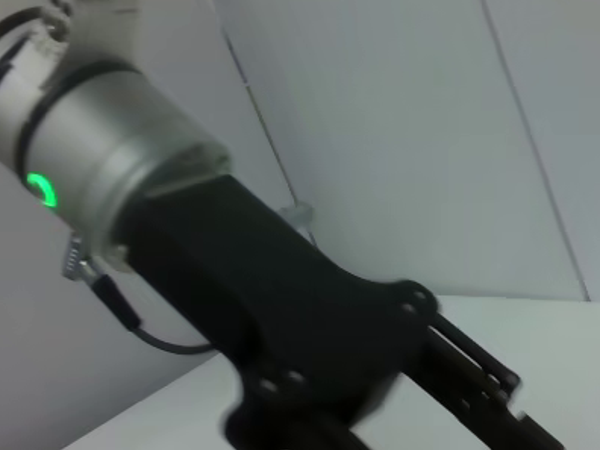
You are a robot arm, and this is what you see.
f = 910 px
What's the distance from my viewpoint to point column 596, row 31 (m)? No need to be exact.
0.58 meters
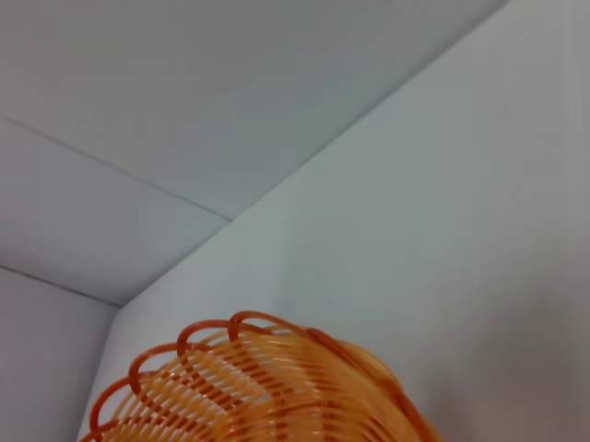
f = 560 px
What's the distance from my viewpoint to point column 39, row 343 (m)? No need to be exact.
0.89 meters
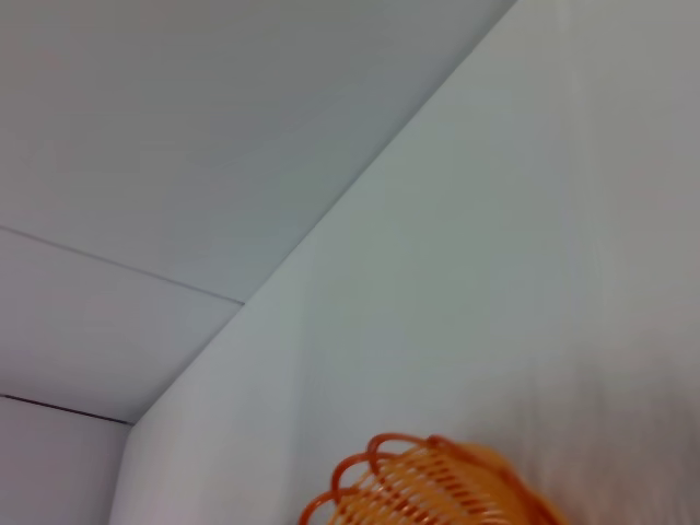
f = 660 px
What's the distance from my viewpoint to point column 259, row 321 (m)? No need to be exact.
0.59 meters
